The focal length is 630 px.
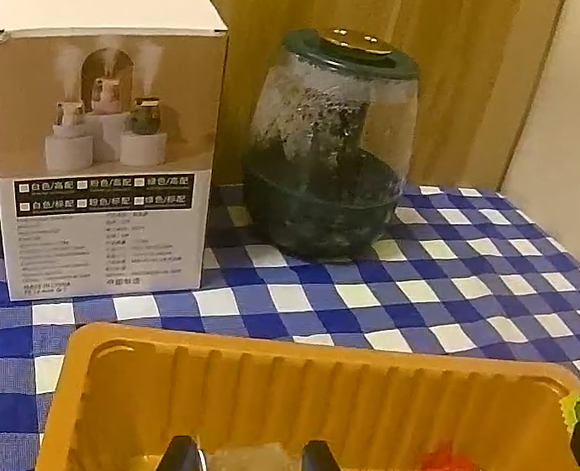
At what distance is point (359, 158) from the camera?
443 mm

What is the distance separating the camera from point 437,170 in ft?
2.159

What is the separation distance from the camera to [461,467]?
0.973 feet

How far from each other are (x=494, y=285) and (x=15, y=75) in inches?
16.06

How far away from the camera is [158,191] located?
381mm

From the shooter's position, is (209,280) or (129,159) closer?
(129,159)

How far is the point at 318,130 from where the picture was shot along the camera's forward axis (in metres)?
0.433

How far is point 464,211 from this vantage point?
0.629 metres

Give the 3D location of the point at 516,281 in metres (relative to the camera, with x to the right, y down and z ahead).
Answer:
(0.202, 0.038, 0.534)

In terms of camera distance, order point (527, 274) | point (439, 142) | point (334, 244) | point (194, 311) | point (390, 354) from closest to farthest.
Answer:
point (390, 354)
point (194, 311)
point (334, 244)
point (527, 274)
point (439, 142)

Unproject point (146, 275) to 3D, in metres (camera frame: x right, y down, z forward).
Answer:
(-0.096, 0.026, 0.412)

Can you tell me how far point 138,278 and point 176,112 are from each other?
12.0 cm

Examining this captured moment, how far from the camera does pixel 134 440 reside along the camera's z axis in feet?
0.977

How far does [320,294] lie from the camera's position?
45.7 cm

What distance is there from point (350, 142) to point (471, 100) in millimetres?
251

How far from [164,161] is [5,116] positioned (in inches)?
3.90

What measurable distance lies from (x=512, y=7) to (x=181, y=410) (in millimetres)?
508

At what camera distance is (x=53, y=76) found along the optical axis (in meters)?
0.319

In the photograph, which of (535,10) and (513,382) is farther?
(535,10)

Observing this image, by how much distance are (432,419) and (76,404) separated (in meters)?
0.184

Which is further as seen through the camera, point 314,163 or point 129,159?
point 314,163

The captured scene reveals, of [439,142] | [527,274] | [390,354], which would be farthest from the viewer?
[439,142]

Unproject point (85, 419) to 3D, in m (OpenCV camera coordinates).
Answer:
(-0.087, 0.077, 0.249)
